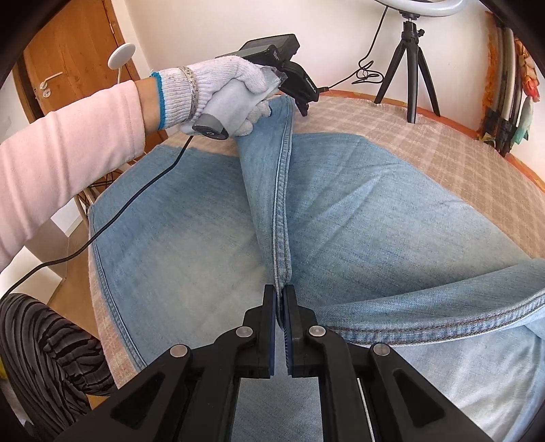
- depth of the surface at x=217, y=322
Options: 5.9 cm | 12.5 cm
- 12.5 cm
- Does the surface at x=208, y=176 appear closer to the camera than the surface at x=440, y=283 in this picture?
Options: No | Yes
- No
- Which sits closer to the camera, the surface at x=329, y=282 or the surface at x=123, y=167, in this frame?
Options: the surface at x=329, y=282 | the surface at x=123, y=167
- the surface at x=329, y=282
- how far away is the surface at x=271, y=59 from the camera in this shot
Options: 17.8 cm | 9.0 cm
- 17.8 cm
